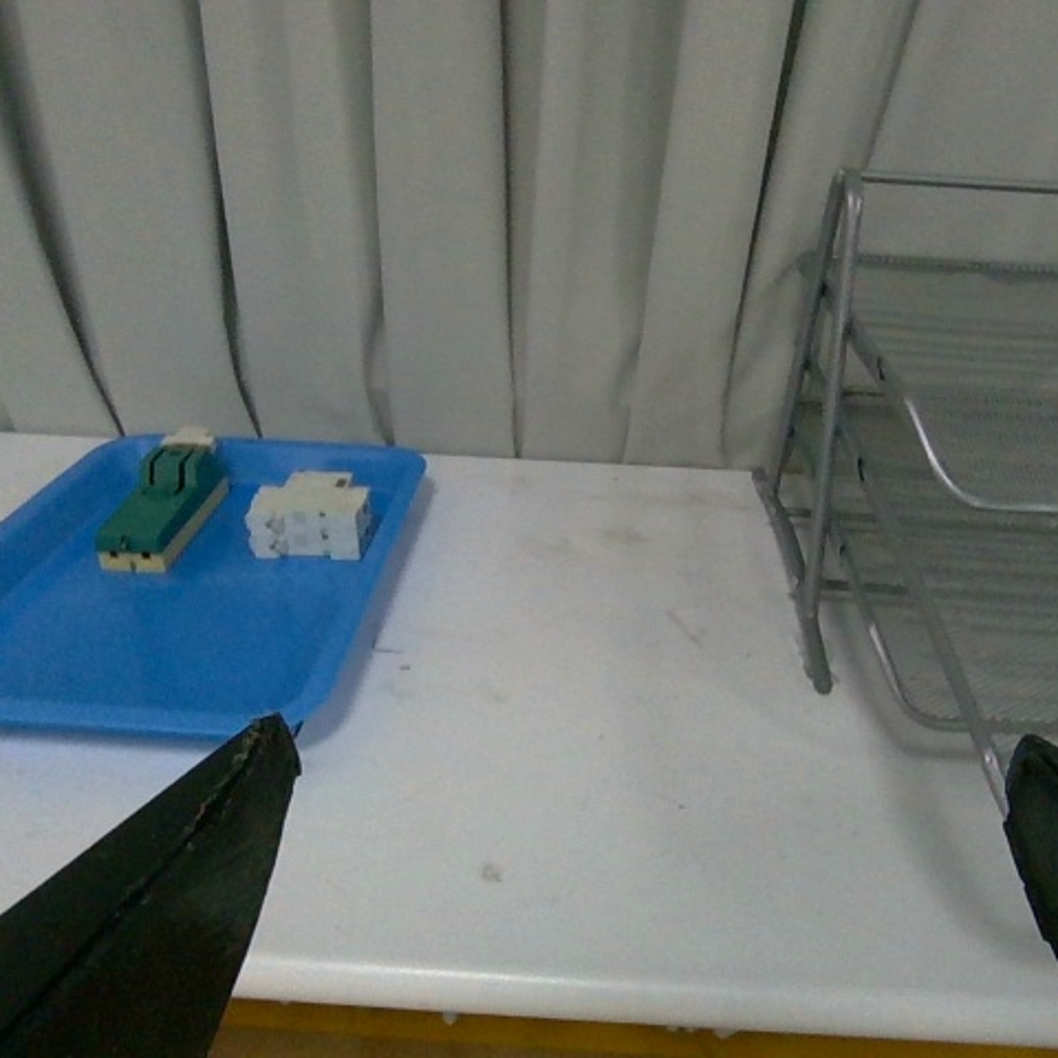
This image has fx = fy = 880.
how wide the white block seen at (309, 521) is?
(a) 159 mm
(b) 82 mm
b
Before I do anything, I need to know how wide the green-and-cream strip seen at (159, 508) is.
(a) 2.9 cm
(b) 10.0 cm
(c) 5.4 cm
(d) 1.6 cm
c
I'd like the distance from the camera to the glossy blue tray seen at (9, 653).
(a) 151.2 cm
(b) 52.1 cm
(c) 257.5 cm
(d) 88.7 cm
b
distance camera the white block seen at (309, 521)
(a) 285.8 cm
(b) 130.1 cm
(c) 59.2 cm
c
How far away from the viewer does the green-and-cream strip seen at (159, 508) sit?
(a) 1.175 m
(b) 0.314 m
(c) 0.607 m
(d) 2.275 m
c
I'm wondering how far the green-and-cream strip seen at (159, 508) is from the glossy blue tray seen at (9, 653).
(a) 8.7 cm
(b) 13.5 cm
b
